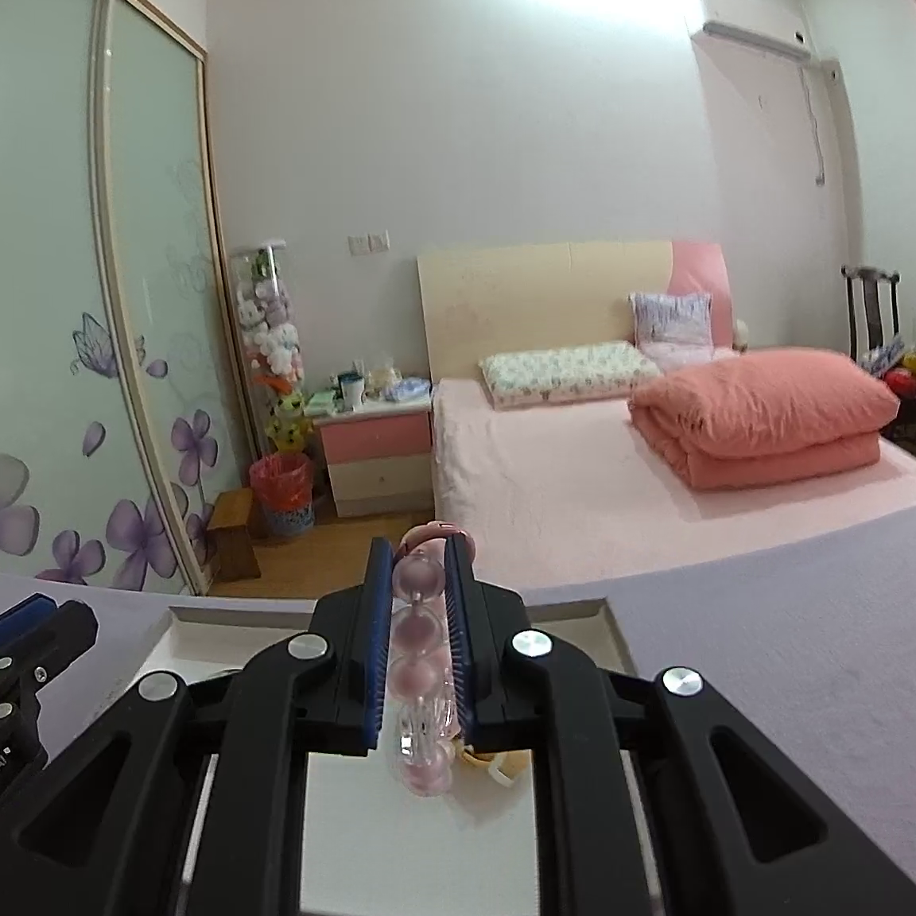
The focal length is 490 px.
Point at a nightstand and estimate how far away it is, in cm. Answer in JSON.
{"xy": [378, 447], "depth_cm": 193.4}
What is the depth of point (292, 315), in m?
2.13
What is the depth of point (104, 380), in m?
1.22
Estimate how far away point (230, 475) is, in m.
1.99
